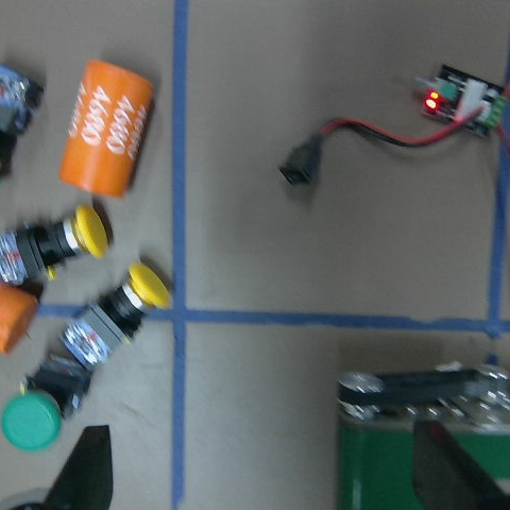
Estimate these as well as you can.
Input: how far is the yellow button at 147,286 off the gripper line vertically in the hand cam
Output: Up by 0.016 m
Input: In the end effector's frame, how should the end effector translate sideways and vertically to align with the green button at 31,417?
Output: Left by 0.131 m, down by 0.059 m
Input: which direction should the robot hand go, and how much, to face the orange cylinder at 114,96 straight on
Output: Left by 0.081 m, up by 0.141 m
